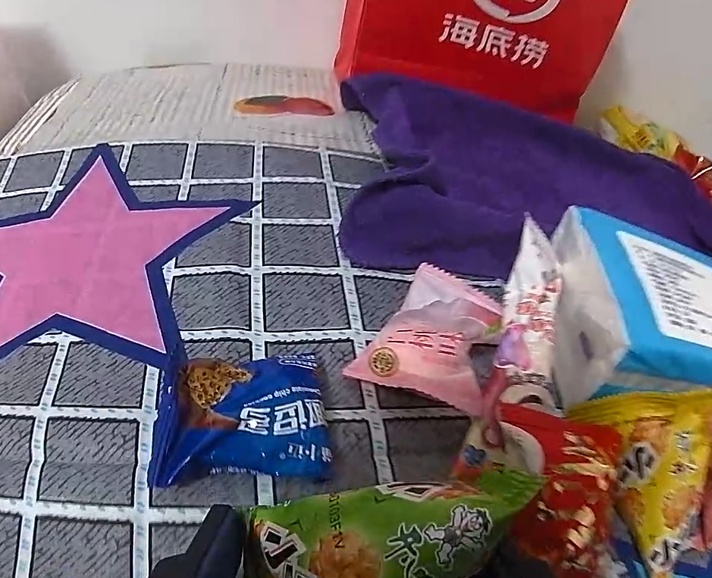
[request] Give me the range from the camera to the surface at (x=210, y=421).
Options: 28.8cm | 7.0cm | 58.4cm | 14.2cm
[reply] 14.2cm
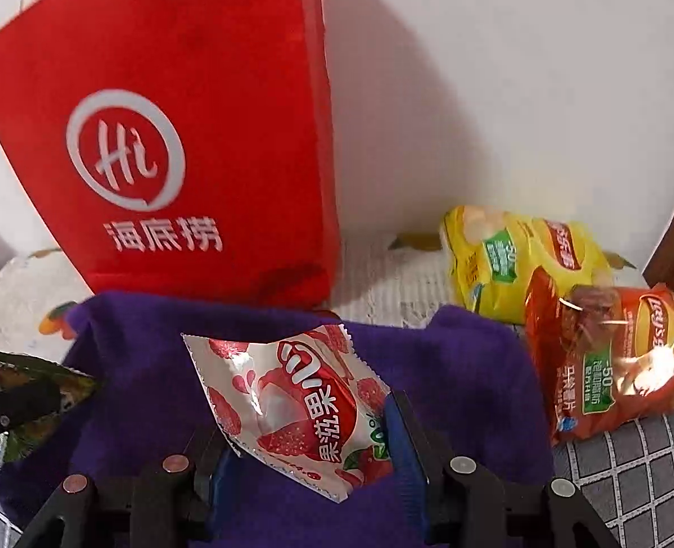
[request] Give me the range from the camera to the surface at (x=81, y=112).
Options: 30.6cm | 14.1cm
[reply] 14.1cm
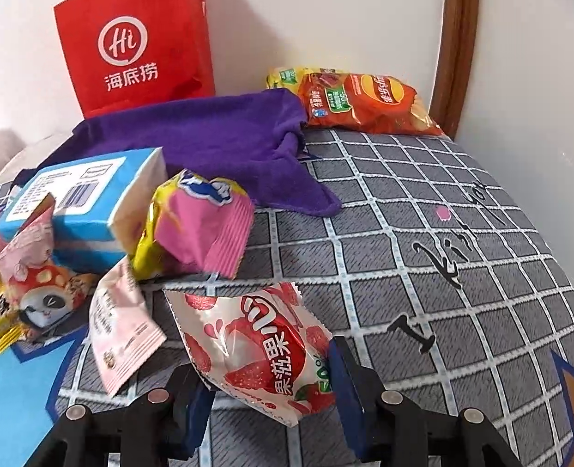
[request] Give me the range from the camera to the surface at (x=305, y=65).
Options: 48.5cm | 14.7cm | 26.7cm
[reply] 48.5cm
